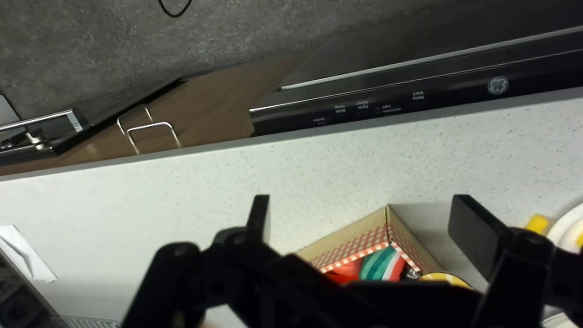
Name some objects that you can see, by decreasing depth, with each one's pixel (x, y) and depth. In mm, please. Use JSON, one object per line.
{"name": "white paper", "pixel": [12, 243], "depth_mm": 749}
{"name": "brown cabinet", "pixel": [212, 107], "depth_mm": 742}
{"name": "red checkered cardboard box", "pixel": [381, 228], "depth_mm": 378}

